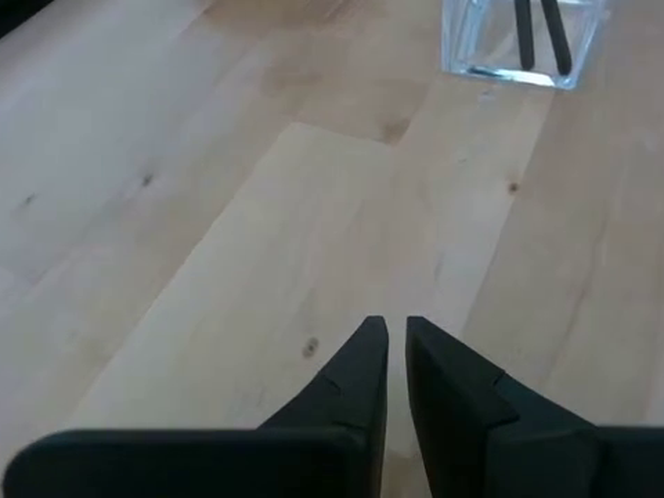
Find the gripper displacement, left-right and up-down in the camera view, that aligns it with the thin dark stick at (563,62). Use mm. A rough figure will do. Positive means right and down.
Answer: [74, -66]
What is the distance between the camera and the thin dark stick at (563,62) in mm? A rough figure will do.
Answer: 173
